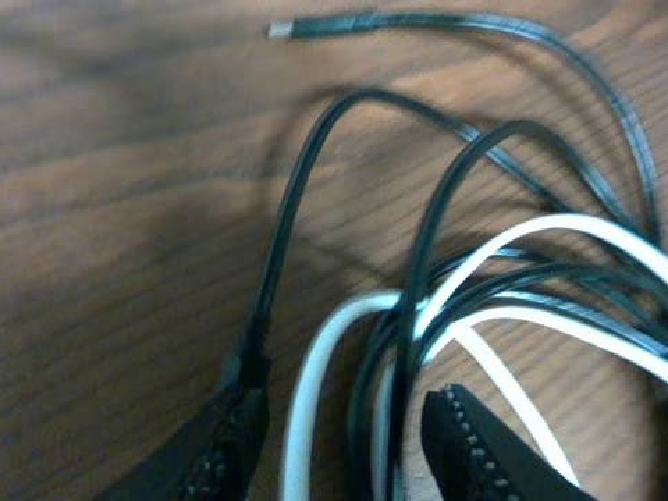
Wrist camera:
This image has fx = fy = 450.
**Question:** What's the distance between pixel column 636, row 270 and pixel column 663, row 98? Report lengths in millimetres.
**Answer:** 82

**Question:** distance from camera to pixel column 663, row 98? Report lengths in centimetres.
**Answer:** 17.1

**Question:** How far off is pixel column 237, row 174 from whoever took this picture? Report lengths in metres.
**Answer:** 0.125

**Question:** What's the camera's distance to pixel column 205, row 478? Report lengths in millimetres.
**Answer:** 69

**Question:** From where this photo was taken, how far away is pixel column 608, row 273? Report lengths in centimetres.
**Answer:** 13.1

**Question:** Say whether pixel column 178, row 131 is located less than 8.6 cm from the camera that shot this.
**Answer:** no

